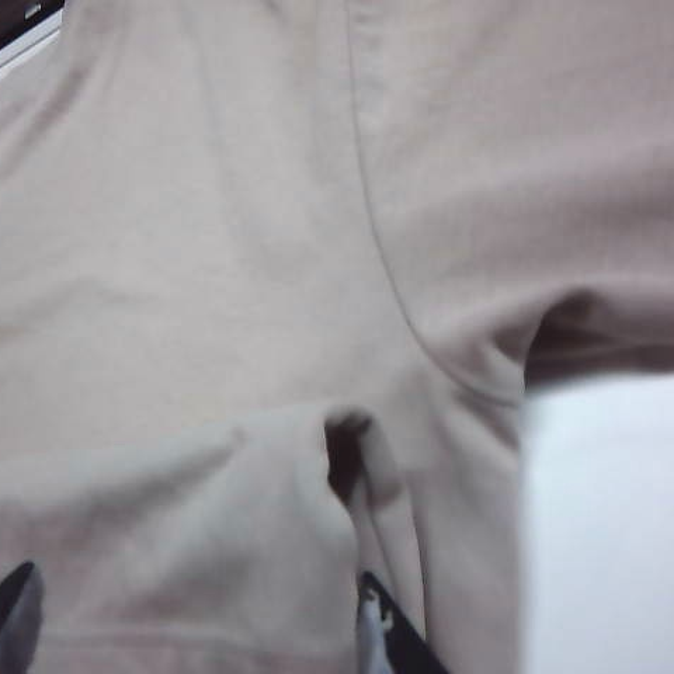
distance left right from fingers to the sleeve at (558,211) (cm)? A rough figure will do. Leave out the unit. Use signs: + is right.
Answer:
+9
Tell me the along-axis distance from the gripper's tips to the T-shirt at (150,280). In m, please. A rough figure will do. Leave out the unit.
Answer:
0.17
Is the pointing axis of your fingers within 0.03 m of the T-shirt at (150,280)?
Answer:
No.
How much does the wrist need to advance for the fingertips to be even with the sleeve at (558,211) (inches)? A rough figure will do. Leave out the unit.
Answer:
4
